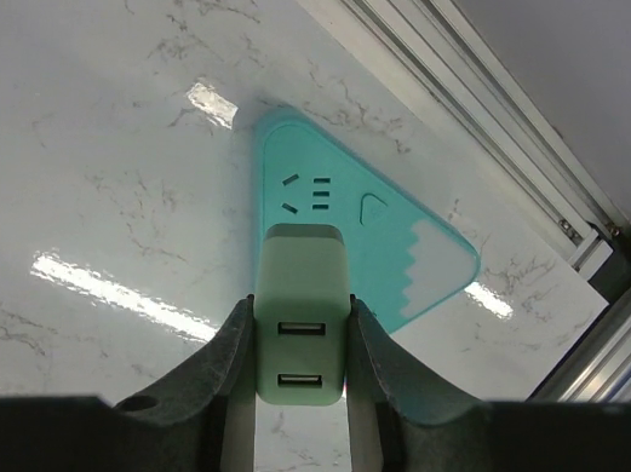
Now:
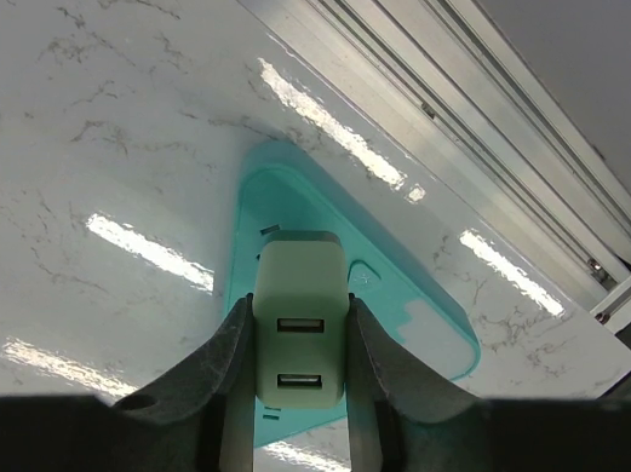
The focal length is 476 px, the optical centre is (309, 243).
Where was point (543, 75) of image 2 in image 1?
[513, 69]
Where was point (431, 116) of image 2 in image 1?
[437, 102]
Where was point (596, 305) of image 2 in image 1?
[570, 256]
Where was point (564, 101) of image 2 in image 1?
[530, 89]
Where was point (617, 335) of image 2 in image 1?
[588, 282]
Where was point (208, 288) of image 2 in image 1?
hidden
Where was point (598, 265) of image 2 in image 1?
[567, 224]
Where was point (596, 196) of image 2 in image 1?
[558, 168]
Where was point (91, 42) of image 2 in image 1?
[190, 43]
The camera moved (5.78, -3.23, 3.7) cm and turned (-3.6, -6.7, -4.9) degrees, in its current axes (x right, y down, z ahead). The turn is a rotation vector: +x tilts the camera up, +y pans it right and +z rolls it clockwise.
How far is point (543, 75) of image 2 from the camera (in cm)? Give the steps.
Same point in image 1: (513, 69)
Lens distortion: small
Without the rotation = (513, 69) rotated by (3.6, 6.7, 4.9) degrees = (606, 44)
Parallax in x = 606 - 543 = 63 px
Pixels from centre = 606 - 309 = 297 px
Depth = (focal length * move right - pixels from centre * move ahead) / parallax = (476 * 5.78 - 297 * 3.7) / 63 = (2751.28 - 1098.9) / 63 = 1652.38 / 63 = 26.2 cm
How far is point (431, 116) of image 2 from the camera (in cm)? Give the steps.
Same point in image 1: (437, 102)
Lens distortion: small
Without the rotation = (437, 102) rotated by (3.6, 6.7, 4.9) degrees = (516, 77)
Parallax in x = 516 - 431 = 85 px
Pixels from centre = 516 - 309 = 207 px
Depth = (focal length * move right - pixels from centre * move ahead) / parallax = (476 * 5.78 - 207 * 3.7) / 85 = (2751.28 - 765.9) / 85 = 1985.38 / 85 = 23.4 cm
